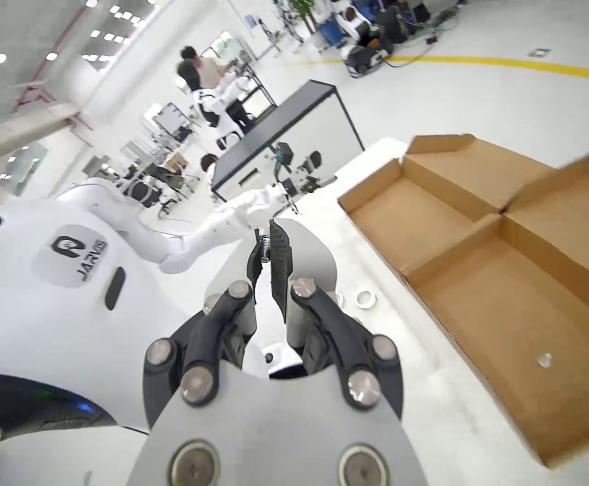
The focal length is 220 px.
Guess how far the spot at (363,301) is from the lens.
[A] 834mm
[B] 515mm
B
Guess how far the spot at (71,151) is from the lens.
[A] 7122mm
[B] 4542mm
[C] 11170mm
[D] 17517mm
B
Guess how far the spot at (440,422) is from the lens.
[A] 322mm
[B] 168mm
[C] 619mm
[D] 87mm
A
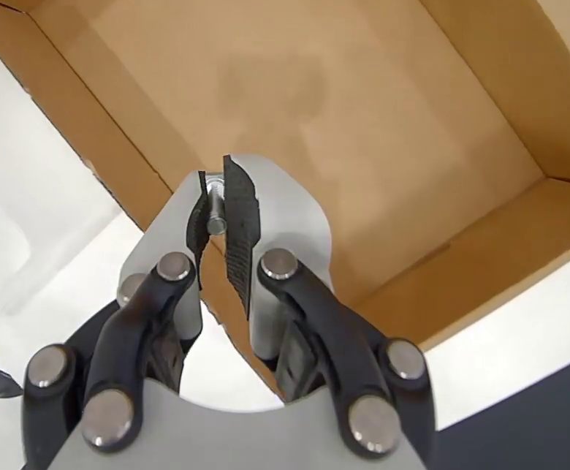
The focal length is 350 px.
Guess how far the spot at (476,425) is from the lens.
[A] 814mm
[B] 537mm
A
Guess how far the spot at (119,123) is from the lens.
[A] 237mm
[B] 460mm
[C] 890mm
A
Guess how far the spot at (120,251) is from the lens.
[A] 2151mm
[B] 557mm
[C] 284mm
[D] 1095mm
C
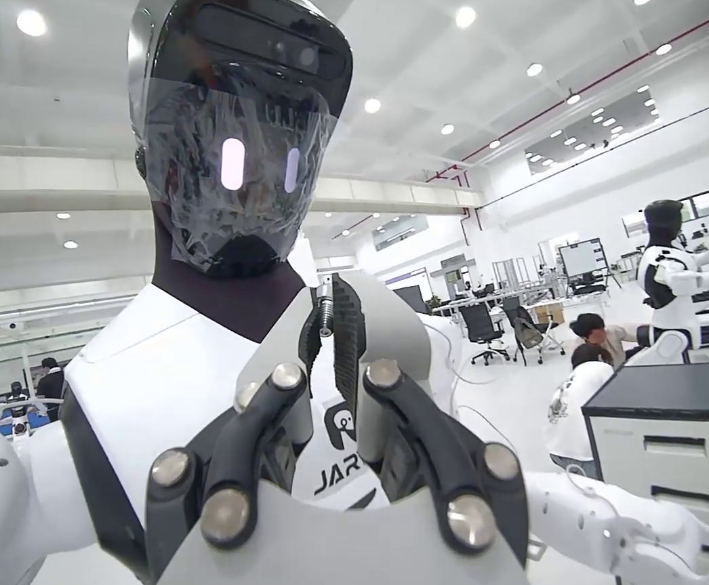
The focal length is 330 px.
Guess how far the spot at (503,428) is from the lens.
[A] 2675mm
[B] 1711mm
A
Guess how far the spot at (445,75) is from the lens.
[A] 1198mm
[B] 4259mm
[C] 2259mm
[D] 8029mm
B
Guess how far the spot at (621,61) is from the lens.
[A] 2071mm
[B] 464mm
[C] 981mm
[D] 4376mm
D
